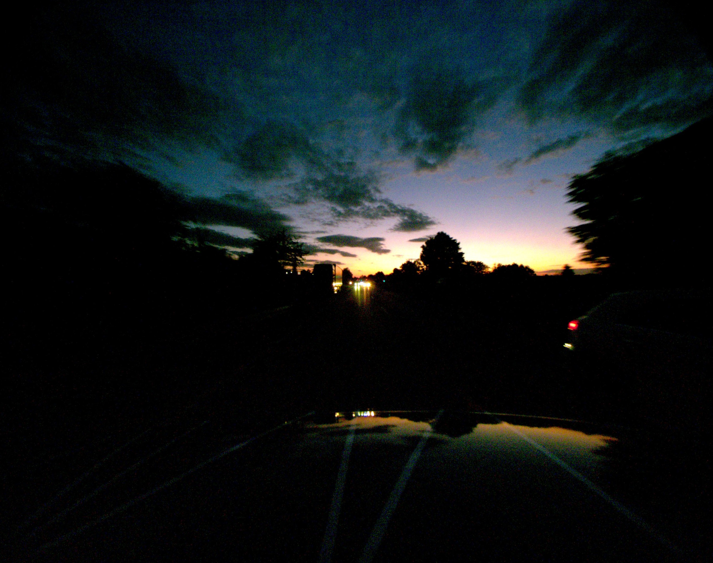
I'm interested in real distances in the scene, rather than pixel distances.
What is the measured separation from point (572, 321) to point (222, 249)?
30.0 meters

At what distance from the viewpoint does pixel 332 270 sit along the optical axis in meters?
29.9

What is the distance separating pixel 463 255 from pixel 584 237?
1689 inches

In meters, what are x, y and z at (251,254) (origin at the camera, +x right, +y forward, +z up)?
(-16.71, 39.16, 4.65)

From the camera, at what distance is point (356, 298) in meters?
23.8

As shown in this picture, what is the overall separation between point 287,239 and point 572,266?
42124 millimetres

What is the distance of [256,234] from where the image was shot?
3931 centimetres

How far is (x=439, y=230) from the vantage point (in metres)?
60.9

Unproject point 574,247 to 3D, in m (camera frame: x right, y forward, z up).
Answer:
(19.17, 22.18, 3.24)

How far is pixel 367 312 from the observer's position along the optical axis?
42.9ft

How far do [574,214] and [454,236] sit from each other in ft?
138

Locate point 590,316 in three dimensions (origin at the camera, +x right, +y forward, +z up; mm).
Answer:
(2901, 3122, -404)

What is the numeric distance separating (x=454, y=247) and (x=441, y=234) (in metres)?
4.68

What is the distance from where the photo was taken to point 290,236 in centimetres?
4203

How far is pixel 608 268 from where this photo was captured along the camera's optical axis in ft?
68.4

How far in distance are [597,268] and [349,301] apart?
21727mm

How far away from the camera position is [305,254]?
43.0 m

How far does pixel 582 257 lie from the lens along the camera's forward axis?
70.3 feet
